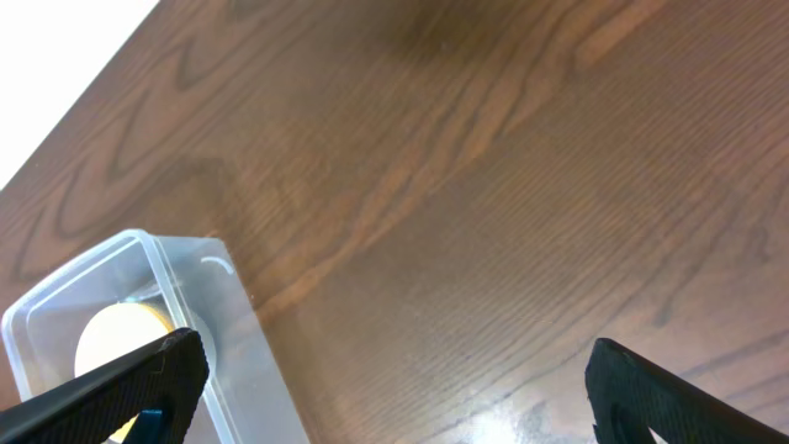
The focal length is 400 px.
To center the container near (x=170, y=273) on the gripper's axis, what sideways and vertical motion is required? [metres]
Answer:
left 0.169 m, then down 0.092 m
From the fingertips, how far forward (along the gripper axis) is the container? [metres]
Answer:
~0.186 m
